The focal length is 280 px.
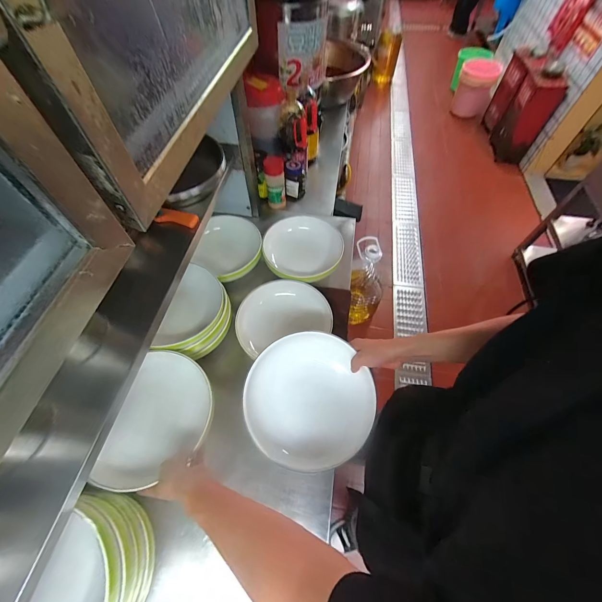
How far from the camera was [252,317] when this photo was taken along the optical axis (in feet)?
2.351

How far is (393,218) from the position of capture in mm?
2016

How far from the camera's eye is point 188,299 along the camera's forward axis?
0.678m

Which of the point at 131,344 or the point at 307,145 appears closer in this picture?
the point at 131,344

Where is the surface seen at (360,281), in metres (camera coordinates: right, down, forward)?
(0.305, -0.100, 1.434)

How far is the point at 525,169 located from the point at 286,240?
7.528ft

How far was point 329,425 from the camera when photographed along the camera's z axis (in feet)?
1.727

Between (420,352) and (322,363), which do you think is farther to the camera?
(322,363)

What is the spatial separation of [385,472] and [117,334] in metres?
0.571

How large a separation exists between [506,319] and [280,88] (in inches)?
38.78

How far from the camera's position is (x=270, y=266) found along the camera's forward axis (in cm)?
80.1

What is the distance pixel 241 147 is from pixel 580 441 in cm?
95.4

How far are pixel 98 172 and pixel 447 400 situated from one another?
584 millimetres

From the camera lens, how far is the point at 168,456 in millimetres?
550

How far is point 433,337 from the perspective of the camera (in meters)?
0.482

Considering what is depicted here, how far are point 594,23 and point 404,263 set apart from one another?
1552mm

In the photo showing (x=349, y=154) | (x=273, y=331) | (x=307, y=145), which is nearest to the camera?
(x=273, y=331)

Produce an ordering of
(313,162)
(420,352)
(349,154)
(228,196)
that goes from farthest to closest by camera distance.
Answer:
(349,154), (313,162), (228,196), (420,352)

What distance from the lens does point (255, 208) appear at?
98.4 centimetres

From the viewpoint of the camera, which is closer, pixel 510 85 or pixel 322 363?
pixel 322 363

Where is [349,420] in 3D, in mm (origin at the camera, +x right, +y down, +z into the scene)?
(92, 226, 529)

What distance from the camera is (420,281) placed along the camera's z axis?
1.749m

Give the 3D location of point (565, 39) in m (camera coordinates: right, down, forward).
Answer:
(1.491, -1.475, 1.572)
